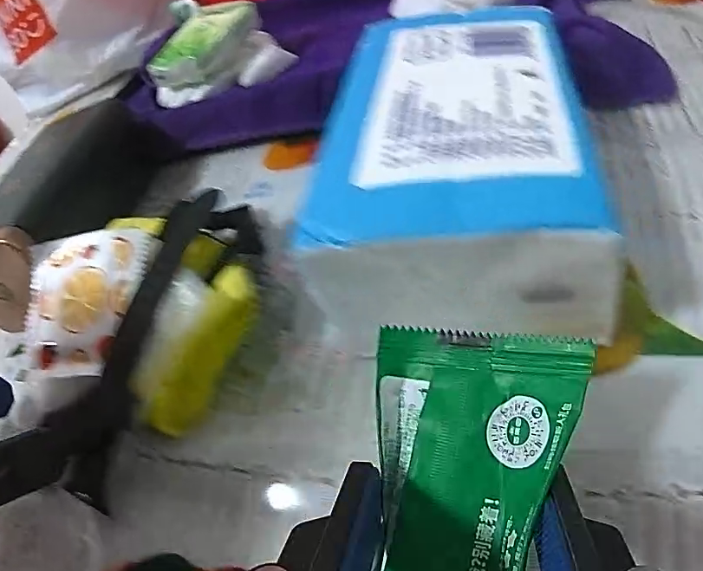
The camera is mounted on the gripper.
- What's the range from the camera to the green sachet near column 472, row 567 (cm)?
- ~10.0 cm.
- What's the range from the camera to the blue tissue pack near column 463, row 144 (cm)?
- ~15.2 cm.
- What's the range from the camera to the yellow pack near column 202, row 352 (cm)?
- ~18.2 cm.
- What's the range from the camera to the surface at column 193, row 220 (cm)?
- ~21.2 cm.
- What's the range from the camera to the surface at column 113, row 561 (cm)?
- ~15.8 cm.
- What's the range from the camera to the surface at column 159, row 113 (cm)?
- ~29.8 cm.
